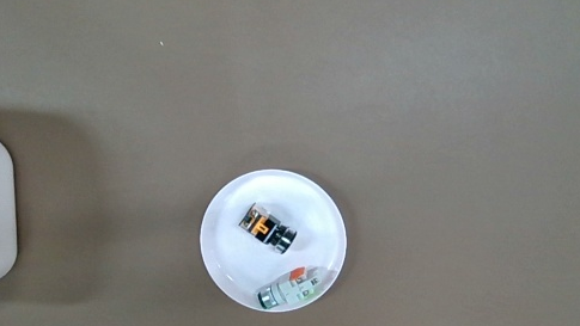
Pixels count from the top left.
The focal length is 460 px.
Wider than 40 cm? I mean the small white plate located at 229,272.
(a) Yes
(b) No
(b) No
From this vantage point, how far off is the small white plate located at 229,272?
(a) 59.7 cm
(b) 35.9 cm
(a) 59.7 cm
